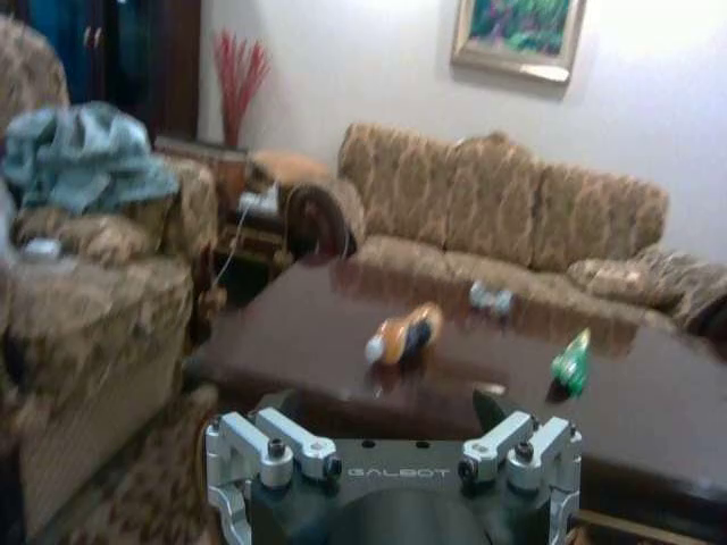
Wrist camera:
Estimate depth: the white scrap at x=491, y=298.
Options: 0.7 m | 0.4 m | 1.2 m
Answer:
1.2 m
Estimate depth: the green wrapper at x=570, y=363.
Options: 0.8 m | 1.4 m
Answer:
0.8 m
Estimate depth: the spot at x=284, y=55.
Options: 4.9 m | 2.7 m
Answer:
2.7 m
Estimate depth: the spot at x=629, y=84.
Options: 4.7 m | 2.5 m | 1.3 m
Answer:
2.5 m
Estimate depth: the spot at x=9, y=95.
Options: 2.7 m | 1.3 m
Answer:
1.3 m
